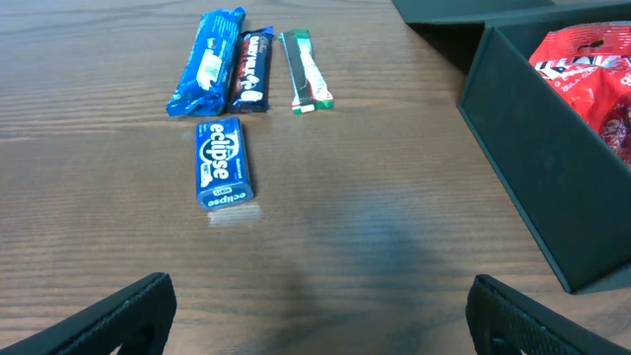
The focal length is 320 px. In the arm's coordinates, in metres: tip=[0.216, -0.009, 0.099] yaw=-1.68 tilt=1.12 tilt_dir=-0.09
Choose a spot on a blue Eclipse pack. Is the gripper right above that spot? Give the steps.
Blue Eclipse pack: at (222, 174)
Where the gripper would land: below the image
Offset right in the image ≈ -0.074 m
Offset up in the image ≈ 0.117 m
Image right, in the arm's axes = (cos(yaw), sin(yaw)) = (cos(-1.68), sin(-1.68)) = (-0.109, -0.994)
Image up, in the arm's axes = (-sin(yaw), cos(yaw)) = (0.994, -0.109)
Move = offset right · image right + offset up · image up = -0.074 · (-0.109, -0.994) + 0.117 · (0.994, -0.109) = (0.124, 0.061) m
Goal = tip + move = (0.216, -0.009) + (0.124, 0.061) = (0.340, 0.052) m
Length of the move = √(0.124² + 0.061²) = 0.138 m
Lined up (within 0.02 m)? 0.138 ≥ 0.02, so no
